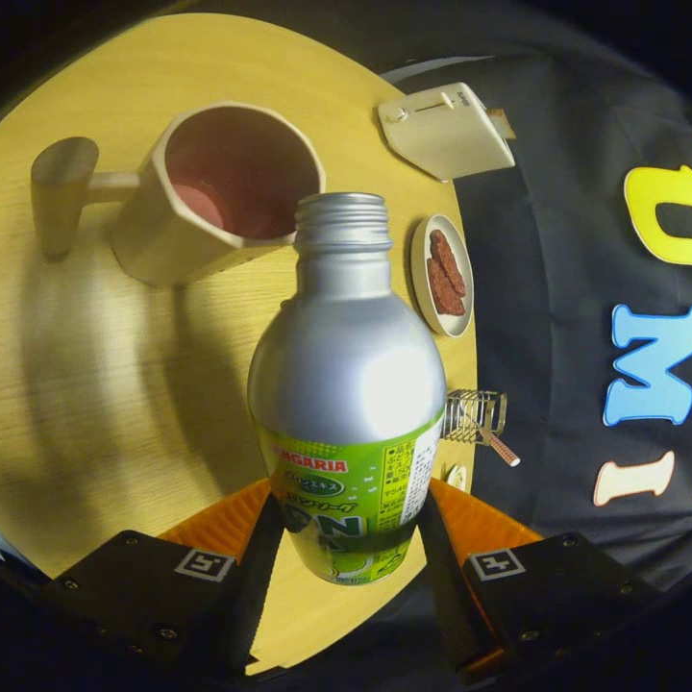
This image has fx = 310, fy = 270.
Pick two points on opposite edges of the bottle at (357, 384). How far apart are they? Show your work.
Physical size ≈ 5.8 cm
Edge pixels: (253, 416), (440, 359)
Size in pixels = √((440 − 253)² + (416 − 359)²) = 195 px
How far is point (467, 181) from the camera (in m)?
0.637
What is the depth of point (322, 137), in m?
0.296
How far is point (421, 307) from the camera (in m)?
0.422
